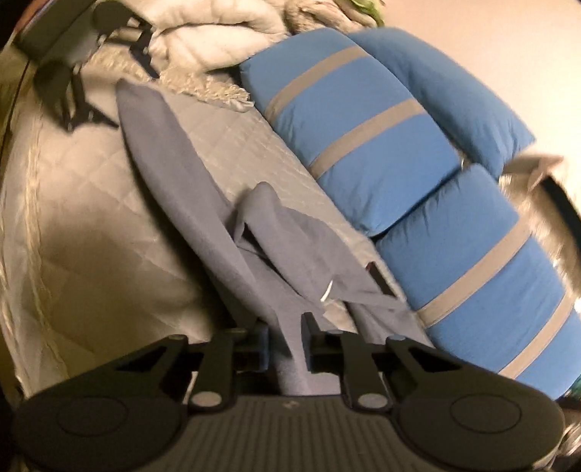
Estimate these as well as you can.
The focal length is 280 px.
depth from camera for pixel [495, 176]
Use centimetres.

56.1 centimetres.

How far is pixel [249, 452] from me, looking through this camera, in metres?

0.039 metres.

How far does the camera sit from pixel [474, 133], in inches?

Roughly 22.6 inches from the viewpoint.

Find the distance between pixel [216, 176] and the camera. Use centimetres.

36.7 centimetres or so.

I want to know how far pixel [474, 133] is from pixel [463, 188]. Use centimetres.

~19.6 centimetres

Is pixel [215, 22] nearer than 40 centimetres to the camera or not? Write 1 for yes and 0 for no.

0

